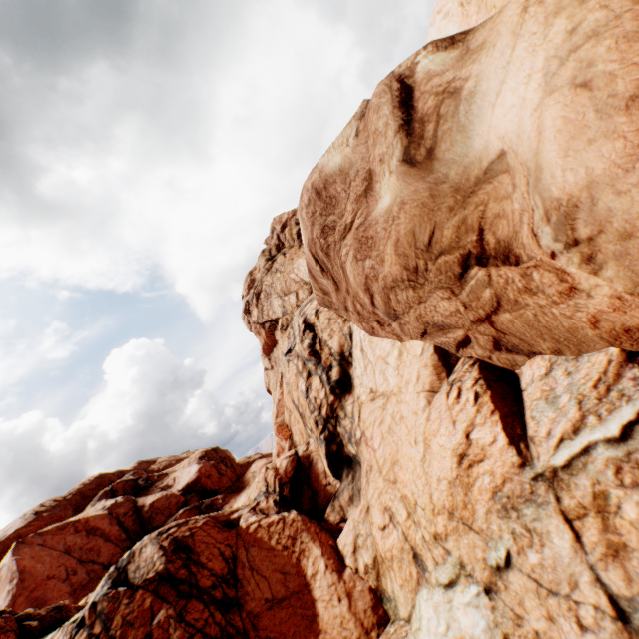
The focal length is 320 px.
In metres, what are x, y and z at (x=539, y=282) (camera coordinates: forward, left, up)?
(6.16, -4.24, 0.72)

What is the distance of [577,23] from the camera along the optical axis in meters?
4.63

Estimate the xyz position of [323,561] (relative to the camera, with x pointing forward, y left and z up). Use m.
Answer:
(9.88, -0.14, -7.48)

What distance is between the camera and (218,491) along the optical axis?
166ft

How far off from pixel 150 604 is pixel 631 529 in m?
11.5

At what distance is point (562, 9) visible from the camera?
482 centimetres

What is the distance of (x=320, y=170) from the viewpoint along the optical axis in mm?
12461

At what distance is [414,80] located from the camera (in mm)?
8117

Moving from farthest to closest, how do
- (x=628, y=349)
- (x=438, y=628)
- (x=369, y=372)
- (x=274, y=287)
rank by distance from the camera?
1. (x=274, y=287)
2. (x=369, y=372)
3. (x=438, y=628)
4. (x=628, y=349)

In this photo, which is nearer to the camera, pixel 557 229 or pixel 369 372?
pixel 557 229

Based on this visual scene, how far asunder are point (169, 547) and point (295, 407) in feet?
27.5

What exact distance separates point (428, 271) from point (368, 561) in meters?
8.52

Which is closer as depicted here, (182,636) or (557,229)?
(557,229)

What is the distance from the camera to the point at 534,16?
5156 mm

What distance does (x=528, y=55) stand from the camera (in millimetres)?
5262

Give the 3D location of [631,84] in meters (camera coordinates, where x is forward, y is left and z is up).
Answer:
(4.28, -4.18, 3.15)

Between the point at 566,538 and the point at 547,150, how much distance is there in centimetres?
647

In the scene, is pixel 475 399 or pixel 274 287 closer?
pixel 475 399

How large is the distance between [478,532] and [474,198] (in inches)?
283

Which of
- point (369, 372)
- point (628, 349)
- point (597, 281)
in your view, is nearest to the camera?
point (597, 281)

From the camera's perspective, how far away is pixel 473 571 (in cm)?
655

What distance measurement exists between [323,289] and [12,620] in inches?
672

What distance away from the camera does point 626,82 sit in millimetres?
4312
